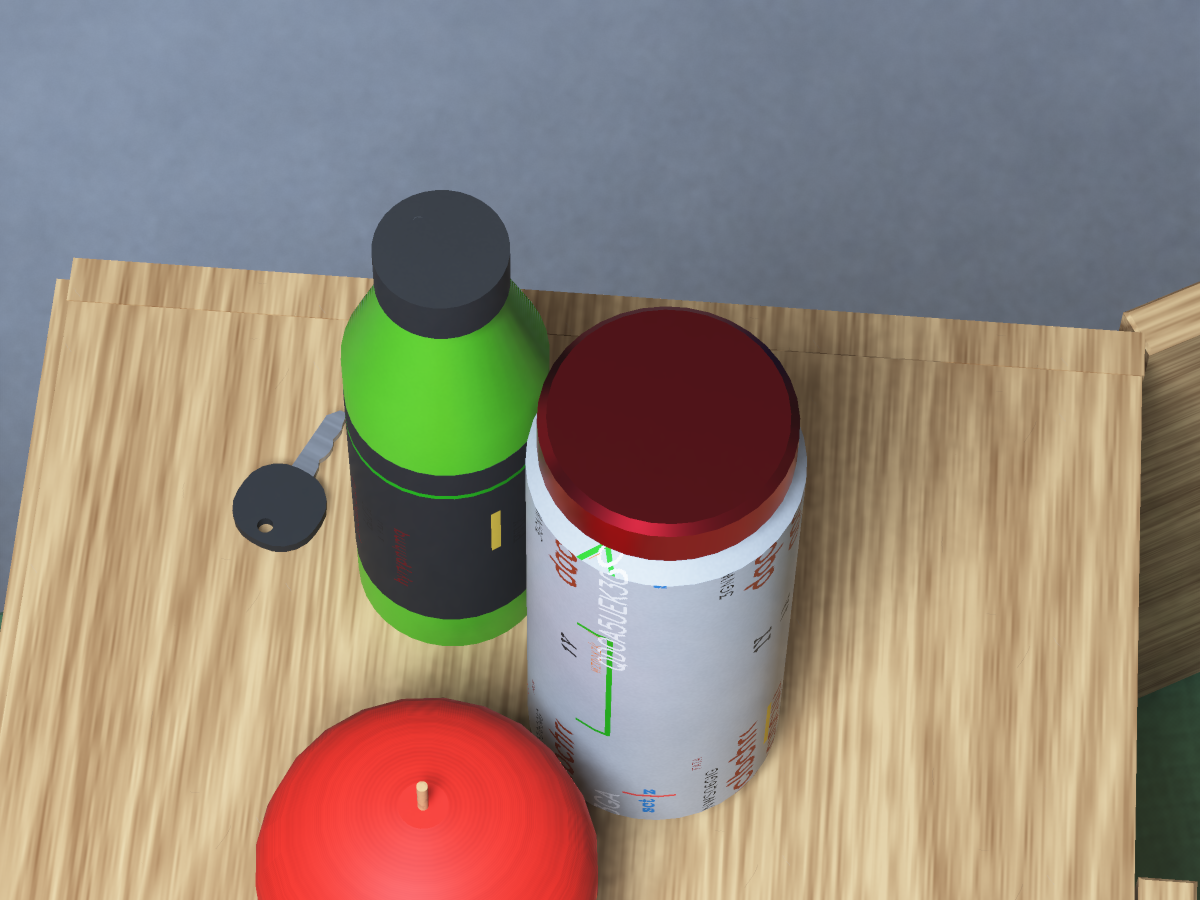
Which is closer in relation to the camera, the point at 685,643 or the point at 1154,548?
the point at 685,643

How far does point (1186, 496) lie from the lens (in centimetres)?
115.9

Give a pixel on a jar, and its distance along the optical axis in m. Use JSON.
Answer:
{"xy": [661, 558], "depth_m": 0.885}

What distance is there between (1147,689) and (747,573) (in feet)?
1.321

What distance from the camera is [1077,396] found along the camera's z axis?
1.062m

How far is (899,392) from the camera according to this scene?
106.2 centimetres

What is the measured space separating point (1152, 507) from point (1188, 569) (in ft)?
0.187

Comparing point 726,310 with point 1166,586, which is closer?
point 726,310

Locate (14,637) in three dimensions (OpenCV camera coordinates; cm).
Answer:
(-14.3, 4.6, 102.7)

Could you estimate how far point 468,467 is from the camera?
947 mm

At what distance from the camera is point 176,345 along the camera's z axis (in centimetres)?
106.6

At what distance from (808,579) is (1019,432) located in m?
0.068

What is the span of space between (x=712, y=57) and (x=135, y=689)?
1294 mm

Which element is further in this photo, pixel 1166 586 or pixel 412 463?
pixel 1166 586

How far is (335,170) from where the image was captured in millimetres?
2237

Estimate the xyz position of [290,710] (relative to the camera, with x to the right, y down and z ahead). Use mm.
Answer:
(-75, 63, 1018)

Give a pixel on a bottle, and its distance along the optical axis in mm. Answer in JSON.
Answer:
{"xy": [442, 421], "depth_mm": 932}

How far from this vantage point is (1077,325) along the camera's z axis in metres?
2.196

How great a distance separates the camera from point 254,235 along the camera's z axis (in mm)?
2217
